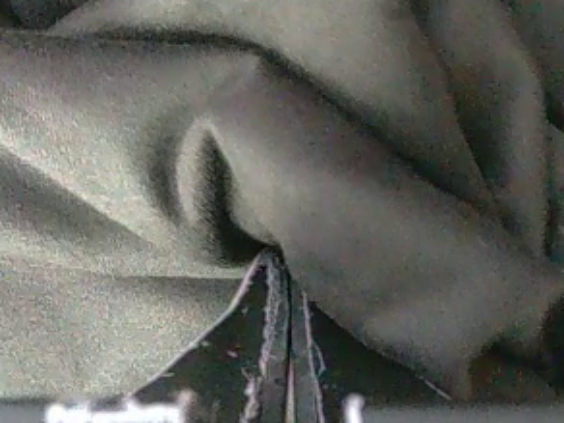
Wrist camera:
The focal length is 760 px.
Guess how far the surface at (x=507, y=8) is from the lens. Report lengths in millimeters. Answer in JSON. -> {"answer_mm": 107}
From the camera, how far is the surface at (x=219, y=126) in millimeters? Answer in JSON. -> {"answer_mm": 116}
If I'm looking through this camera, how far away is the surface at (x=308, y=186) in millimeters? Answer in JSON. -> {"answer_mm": 109}
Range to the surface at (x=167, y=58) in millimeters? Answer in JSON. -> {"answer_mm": 120}
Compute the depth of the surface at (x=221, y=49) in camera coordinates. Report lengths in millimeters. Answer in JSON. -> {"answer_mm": 117}
